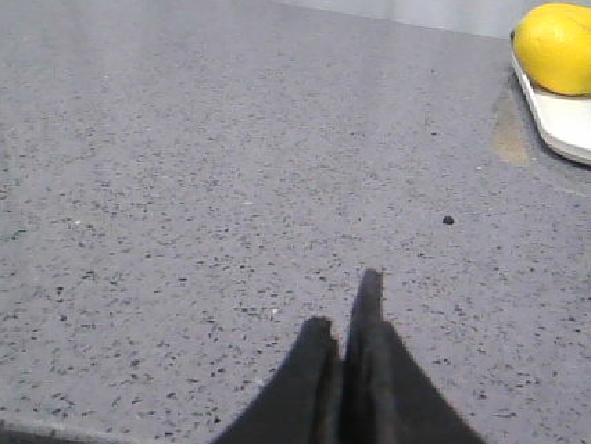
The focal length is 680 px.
> What's the distance to the spot at pixel [261, 121] from the camera position?
Looks like 42.5 centimetres.
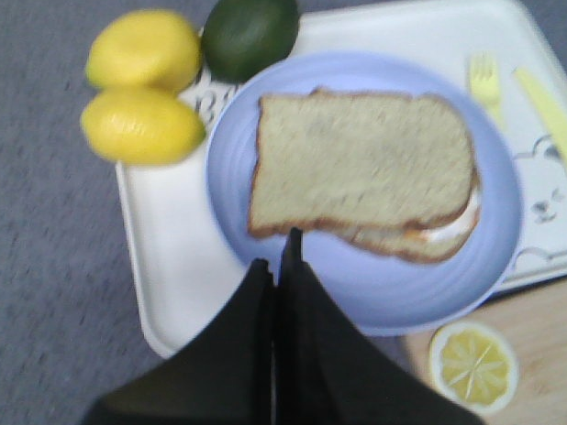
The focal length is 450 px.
> What's the distance to the spot at pixel [528, 249] from the camera position?
Looks like 33.9 centimetres.
